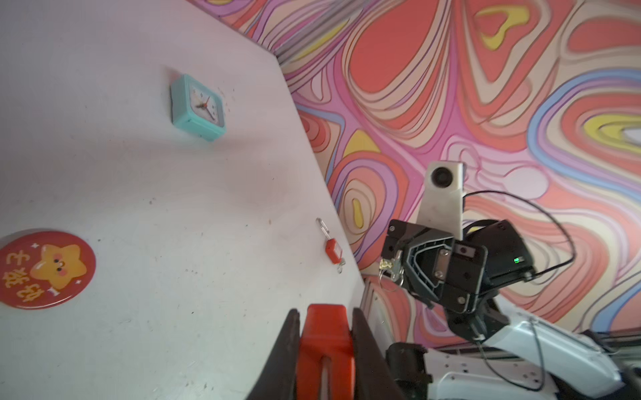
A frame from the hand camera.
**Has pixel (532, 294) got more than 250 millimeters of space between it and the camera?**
Yes

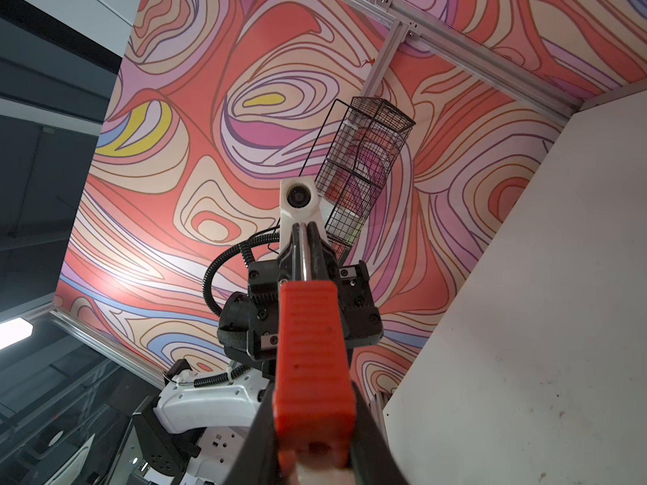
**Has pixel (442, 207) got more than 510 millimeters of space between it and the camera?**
Yes

